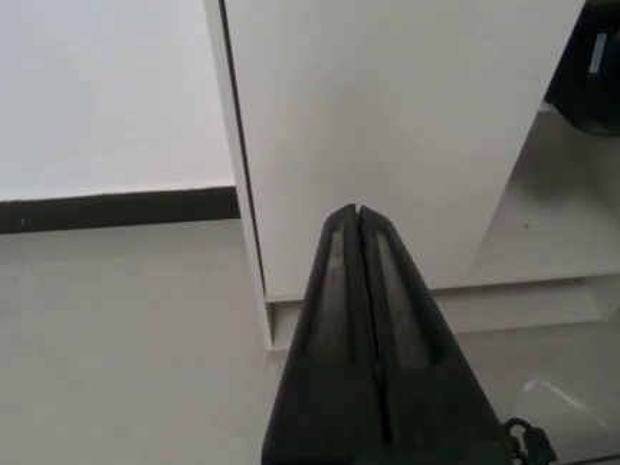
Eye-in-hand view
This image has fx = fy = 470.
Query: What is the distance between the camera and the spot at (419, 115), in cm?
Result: The camera is 31.7 cm from the spot at (419, 115).
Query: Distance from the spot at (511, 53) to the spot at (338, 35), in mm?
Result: Roughly 110 mm.
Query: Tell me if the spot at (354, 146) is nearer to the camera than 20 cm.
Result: No.
